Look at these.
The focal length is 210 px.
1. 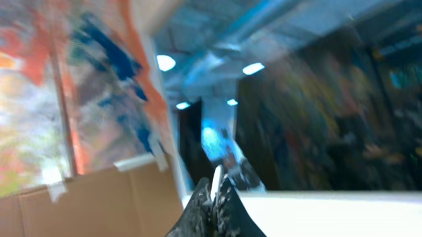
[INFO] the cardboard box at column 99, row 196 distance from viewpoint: 86.3 cm
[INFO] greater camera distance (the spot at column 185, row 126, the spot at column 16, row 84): The spot at column 185, row 126
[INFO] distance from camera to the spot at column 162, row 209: 100.7 cm
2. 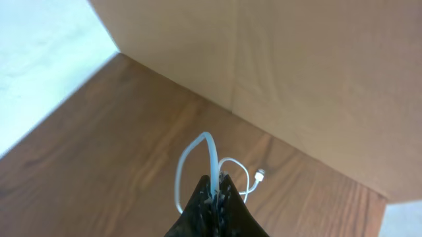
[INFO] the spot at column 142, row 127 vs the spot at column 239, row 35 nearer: The spot at column 239, row 35
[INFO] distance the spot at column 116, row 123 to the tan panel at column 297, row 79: 44.9 cm
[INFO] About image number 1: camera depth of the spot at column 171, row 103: 117.6 cm
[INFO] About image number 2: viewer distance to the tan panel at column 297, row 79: 33.3 cm
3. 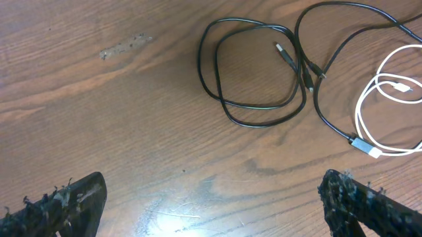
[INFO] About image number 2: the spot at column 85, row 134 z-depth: 54.7 cm
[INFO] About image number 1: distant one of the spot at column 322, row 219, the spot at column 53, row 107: The spot at column 53, row 107
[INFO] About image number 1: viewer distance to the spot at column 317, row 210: 60.3 cm
